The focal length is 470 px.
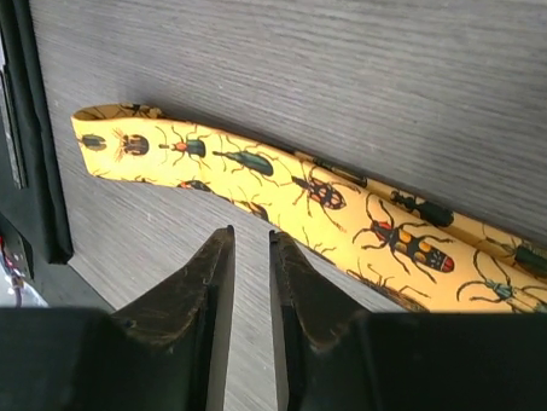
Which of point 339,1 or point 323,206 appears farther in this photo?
point 323,206

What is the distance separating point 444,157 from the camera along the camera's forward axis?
6.03 inches

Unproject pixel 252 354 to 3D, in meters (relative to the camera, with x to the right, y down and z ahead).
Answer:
(-0.012, 0.086, 0.278)

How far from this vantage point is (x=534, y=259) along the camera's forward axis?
14.0 cm

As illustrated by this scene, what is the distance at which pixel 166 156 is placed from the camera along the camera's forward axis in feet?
0.75

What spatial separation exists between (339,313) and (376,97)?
10.0 cm

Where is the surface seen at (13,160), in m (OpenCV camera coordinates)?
(-0.237, -0.041, 0.419)

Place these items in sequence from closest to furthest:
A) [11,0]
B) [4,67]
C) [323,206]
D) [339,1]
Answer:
[339,1]
[323,206]
[11,0]
[4,67]

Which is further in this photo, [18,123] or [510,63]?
[18,123]

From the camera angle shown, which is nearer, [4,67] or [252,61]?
[252,61]

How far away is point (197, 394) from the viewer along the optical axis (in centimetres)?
7.7

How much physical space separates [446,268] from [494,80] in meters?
0.06

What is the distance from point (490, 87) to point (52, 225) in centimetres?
38.1

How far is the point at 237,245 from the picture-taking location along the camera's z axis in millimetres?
250

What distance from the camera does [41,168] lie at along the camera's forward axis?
0.39 meters

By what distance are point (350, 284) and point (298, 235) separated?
0.03m

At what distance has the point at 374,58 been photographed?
15.7 centimetres

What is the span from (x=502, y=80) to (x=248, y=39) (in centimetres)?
10.1

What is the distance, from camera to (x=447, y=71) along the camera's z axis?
14.3 centimetres

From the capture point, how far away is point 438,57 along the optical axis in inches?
5.62

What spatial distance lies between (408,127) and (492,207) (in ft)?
0.12

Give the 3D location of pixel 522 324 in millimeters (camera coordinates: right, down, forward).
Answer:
(18, 9, 35)

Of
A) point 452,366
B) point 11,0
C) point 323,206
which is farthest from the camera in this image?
point 11,0
